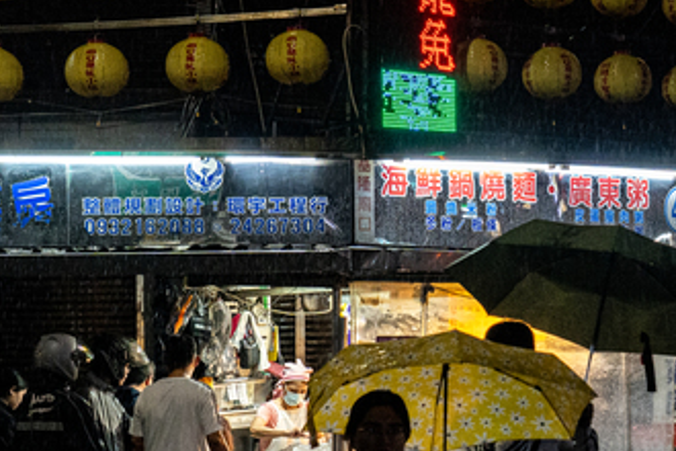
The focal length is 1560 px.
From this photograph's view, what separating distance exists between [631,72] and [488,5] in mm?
1953

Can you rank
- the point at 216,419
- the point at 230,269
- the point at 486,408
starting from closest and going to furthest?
the point at 486,408 → the point at 216,419 → the point at 230,269

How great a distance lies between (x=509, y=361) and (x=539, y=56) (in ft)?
29.9

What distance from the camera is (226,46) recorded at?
1626 cm

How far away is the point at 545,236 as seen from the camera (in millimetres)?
8042

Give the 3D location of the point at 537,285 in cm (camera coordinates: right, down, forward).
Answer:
(107, 32, 834)

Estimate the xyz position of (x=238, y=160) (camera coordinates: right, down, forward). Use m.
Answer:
(-0.90, -0.59, 14.61)

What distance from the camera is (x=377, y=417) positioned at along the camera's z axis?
5.88 meters

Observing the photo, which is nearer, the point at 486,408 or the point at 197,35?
the point at 486,408

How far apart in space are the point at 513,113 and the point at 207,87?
371 centimetres

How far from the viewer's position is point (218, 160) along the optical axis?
47.9 feet

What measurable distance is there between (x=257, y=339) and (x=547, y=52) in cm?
404

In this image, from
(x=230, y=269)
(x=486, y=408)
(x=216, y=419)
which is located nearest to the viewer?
(x=486, y=408)

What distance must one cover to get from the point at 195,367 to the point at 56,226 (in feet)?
6.34

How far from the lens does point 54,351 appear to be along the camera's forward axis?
1301 cm

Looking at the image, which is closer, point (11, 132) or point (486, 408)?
point (486, 408)

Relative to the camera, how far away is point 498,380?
6.89 metres

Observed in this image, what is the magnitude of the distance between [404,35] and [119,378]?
4.20m

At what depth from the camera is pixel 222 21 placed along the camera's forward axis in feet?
49.2

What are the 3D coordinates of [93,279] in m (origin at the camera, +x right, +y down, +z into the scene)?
(-2.48, 0.56, 16.36)

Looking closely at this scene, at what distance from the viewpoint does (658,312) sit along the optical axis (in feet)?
26.1

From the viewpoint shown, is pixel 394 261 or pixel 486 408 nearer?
pixel 486 408

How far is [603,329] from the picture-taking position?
819 centimetres
